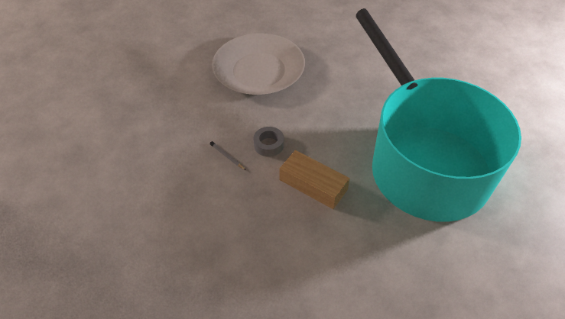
Operator: Please report the distance between the lens and the block at (314,178). (in centimeters) Roughly is fine.
Robot: 76 cm
Operator: What depth does the camera see the plate at (258,63) at? (in centimeters) Roughly is fine.
Robot: 97 cm
Operator: Compute the depth of pixel (447,202) in camera coordinates. (in centimeters) Roughly is fine.
Robot: 70 cm
